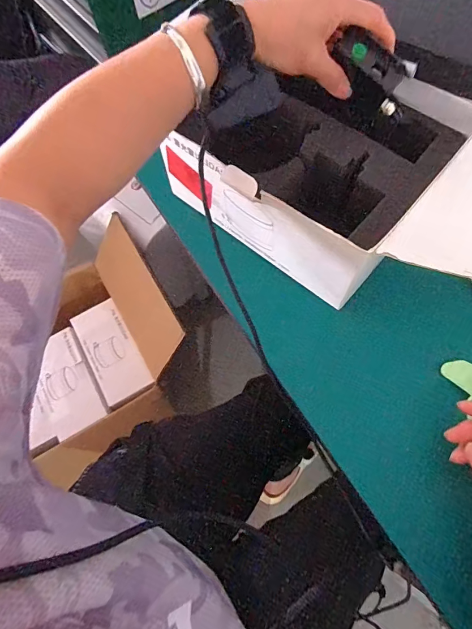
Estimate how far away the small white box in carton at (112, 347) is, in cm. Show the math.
Edges: (88, 309), (134, 397)
Physical span ~ 25.3 cm
Apparent span = sqrt((134 - 88)**2 + (397 - 309)**2) = 99 px
Focal length ~ 380 px
Distance from the camera = focal length * physical span / apparent span = 380 * 25.3 / 99 = 97.1 cm
